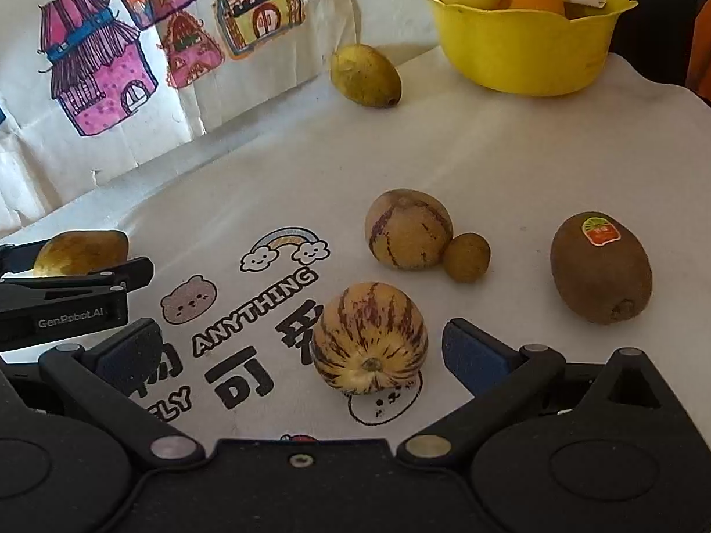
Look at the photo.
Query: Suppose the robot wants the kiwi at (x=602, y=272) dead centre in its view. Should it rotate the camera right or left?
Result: Right
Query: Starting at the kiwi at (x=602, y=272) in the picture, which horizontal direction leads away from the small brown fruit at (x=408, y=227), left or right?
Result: Right
